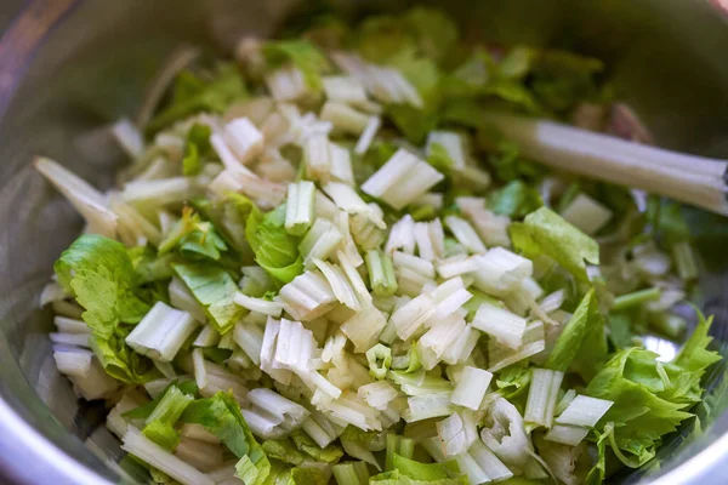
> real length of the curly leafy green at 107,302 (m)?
In real life, the curly leafy green at 107,302 is about 0.045 m long.
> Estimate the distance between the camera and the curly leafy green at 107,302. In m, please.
The camera is separated from the curly leafy green at 107,302 by 0.300 m.
